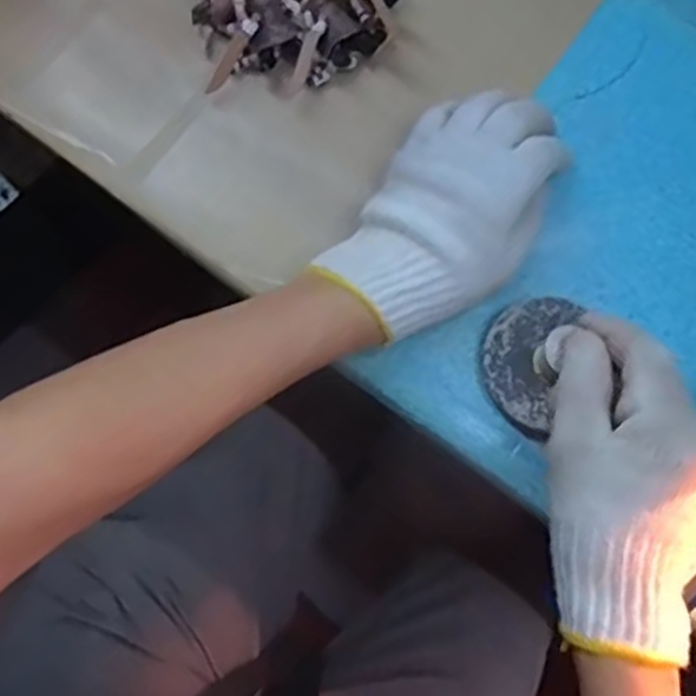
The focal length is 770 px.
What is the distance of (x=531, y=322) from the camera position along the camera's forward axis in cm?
45.7

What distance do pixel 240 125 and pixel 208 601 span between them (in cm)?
34.8

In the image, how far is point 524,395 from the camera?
0.451m

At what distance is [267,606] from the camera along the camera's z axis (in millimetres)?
627

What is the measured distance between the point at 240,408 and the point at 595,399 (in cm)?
17.5

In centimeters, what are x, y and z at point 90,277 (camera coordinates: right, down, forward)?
(-20.6, -5.9, 62.3)

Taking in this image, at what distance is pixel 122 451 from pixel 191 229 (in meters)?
0.175

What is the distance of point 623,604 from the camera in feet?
1.174

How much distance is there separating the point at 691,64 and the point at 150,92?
36.3 centimetres

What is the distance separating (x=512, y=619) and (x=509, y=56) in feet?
1.364

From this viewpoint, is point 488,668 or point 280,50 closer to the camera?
point 280,50

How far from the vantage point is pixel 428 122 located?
1.481ft

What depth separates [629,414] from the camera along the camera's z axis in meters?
0.370

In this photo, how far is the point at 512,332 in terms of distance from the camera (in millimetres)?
458

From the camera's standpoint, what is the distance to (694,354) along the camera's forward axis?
18.41 inches

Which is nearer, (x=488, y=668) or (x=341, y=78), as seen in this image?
(x=341, y=78)

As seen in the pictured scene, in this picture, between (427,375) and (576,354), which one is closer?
(576,354)

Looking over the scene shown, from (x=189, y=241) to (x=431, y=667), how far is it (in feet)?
1.216

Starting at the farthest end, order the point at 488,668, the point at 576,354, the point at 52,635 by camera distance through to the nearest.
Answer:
the point at 488,668, the point at 52,635, the point at 576,354

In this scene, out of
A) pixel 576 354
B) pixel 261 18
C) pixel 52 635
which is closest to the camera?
pixel 576 354

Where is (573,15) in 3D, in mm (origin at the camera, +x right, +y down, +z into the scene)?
(154, -227, 494)

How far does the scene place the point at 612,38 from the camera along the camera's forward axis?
0.493 m

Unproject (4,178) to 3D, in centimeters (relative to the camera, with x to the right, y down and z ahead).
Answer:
(-28.1, -14.1, 62.6)
